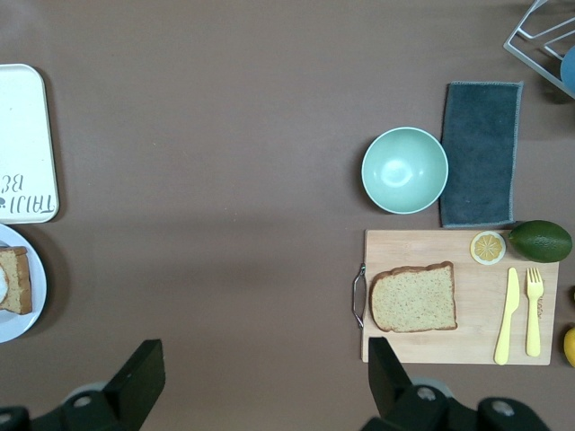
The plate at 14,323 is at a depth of 23.5 inches.
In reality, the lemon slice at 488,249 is 2.3 inches wide.
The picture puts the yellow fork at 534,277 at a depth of 23.1 inches.
